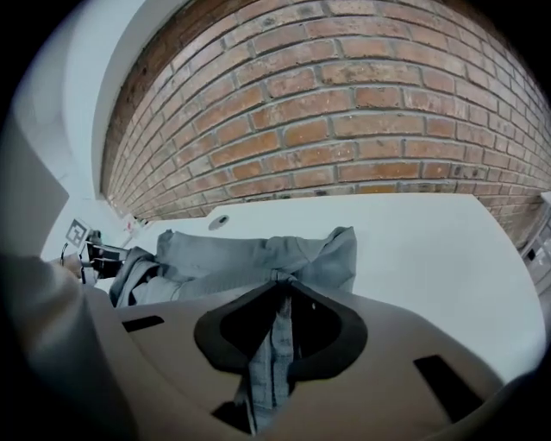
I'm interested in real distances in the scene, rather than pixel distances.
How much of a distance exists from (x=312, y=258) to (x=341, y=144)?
0.913 feet

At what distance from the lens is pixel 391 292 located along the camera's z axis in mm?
106

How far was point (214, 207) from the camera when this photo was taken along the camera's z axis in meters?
0.52

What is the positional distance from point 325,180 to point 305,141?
0.379 feet

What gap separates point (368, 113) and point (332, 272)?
331 millimetres

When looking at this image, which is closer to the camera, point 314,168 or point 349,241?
point 349,241

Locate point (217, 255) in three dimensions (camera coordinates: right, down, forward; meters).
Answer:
(-0.101, 0.060, 0.214)

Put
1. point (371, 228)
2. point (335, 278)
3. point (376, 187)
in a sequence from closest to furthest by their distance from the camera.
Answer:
point (335, 278)
point (371, 228)
point (376, 187)

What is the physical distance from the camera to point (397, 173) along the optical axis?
250 mm

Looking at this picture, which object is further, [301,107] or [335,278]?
[301,107]

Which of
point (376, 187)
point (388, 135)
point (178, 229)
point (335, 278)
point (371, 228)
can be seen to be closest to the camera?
point (335, 278)

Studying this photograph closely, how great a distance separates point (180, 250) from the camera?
264mm

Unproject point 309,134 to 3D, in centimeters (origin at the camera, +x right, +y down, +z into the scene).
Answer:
(8.0, -20.4, 26.8)

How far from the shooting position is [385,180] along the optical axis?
10.87 inches

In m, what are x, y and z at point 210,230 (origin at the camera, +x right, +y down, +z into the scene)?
(-0.176, 0.028, 0.336)

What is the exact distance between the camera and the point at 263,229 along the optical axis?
0.27m

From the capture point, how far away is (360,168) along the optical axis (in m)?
0.28

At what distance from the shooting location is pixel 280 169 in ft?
1.14

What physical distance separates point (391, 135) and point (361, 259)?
0.30 meters

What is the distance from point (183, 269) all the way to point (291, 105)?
42.1 centimetres

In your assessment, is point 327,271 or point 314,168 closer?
point 327,271

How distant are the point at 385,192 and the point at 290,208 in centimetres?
28.1

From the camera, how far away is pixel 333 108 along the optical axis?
0.21 metres
